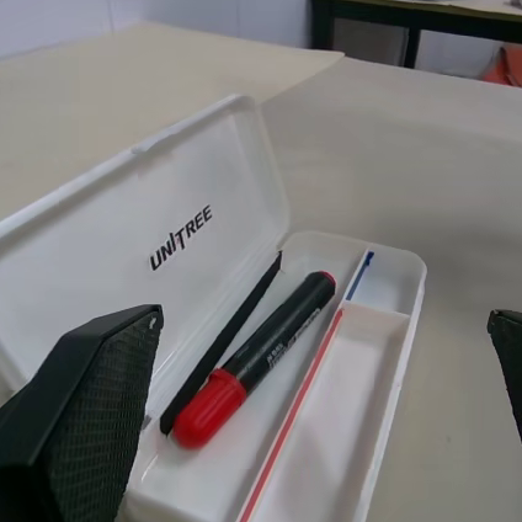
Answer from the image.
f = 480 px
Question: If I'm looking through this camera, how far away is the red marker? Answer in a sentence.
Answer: From where the picture was taken, the red marker is about 16.9 centimeters away.

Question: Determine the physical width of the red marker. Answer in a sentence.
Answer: The estimated width of the red marker is 1.4 centimeters.

